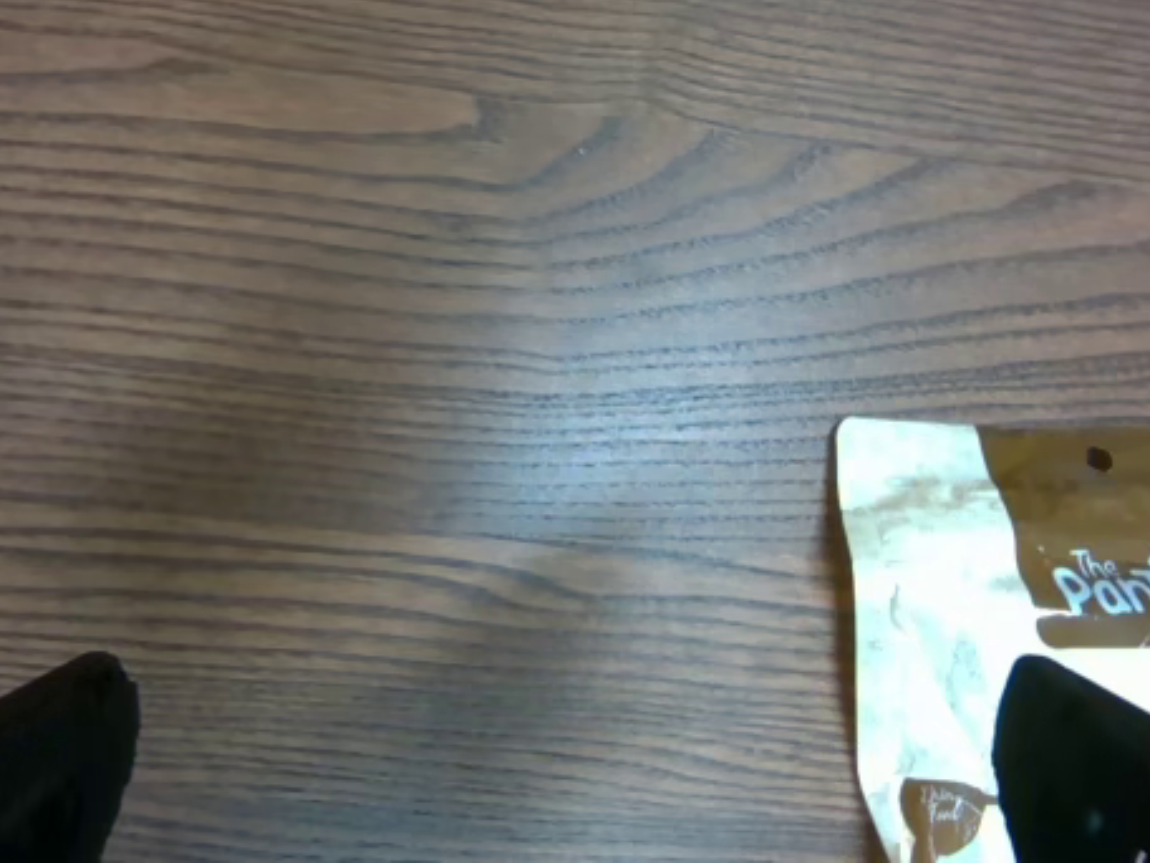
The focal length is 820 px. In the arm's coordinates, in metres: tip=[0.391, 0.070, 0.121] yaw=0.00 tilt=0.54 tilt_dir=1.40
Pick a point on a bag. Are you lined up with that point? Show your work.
Bag: at (1133, 551)
Going straight down, the gripper lands at: (502, 571)
Offset right in the picture ≈ 0.176 m
Offset up in the picture ≈ 0.007 m
Picture right, in the arm's axes = (cos(yaw), sin(yaw)) = (cos(0.00), sin(0.00)) = (1.000, 0.000)
Picture up, in the arm's axes = (-sin(yaw), cos(yaw)) = (0.000, 1.000)
Move = offset right * picture right + offset up * picture up = 0.176 * (1.000, 0.000) + 0.007 * (0.000, 1.000) = (0.176, 0.007) m
New position = tip + move = (0.391, 0.070) + (0.176, 0.007) = (0.567, 0.077) m
Distance to move = sqrt(0.176^2 + 0.007^2) = 0.176 m
Lined up (within 0.02 m)? 0.176 >= 0.02, so no
